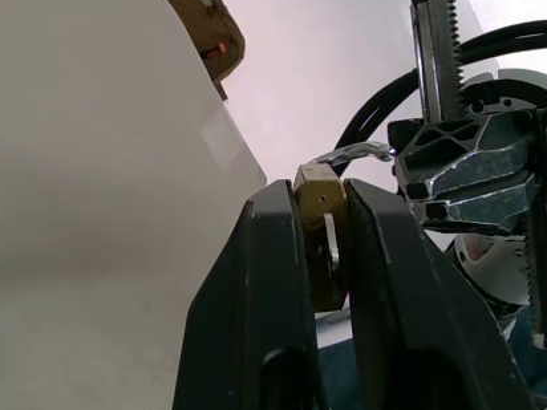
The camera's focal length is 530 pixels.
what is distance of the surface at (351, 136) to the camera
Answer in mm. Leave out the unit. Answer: 223
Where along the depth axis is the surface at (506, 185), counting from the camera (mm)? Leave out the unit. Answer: 150
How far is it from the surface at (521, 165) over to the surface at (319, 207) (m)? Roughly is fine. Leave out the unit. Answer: 0.09
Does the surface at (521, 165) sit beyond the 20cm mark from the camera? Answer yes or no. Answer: No.
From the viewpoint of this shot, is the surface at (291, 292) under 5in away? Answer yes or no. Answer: Yes.
